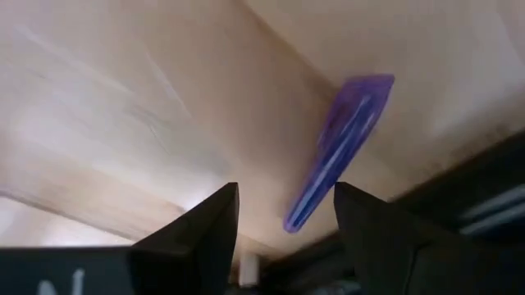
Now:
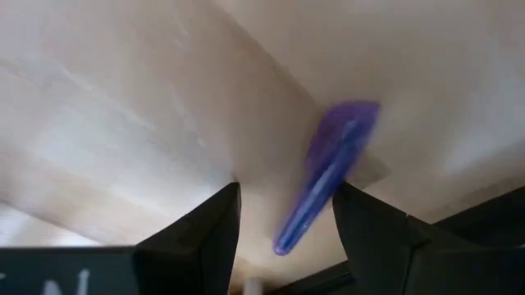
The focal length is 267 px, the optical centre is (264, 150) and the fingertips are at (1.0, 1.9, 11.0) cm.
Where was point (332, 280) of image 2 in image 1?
[325, 249]
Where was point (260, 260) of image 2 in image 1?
[263, 238]
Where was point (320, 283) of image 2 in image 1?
[313, 253]
